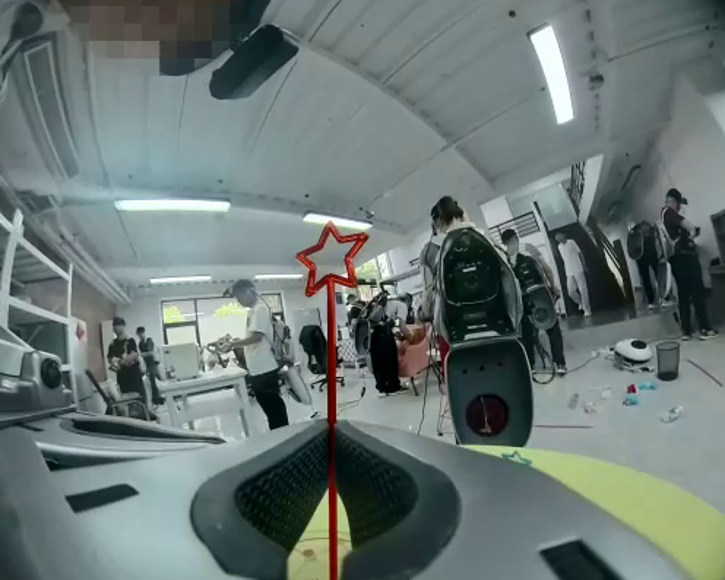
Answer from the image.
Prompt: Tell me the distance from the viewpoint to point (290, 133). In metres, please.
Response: approximately 1.988 m

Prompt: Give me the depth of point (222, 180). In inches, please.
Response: approximately 89.1 in

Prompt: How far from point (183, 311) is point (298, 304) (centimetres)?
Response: approximately 308.9 cm

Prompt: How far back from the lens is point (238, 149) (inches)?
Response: approximately 76.6 in

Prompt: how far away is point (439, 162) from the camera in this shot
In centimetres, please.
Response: approximately 295.3 cm

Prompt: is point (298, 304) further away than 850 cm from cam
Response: no

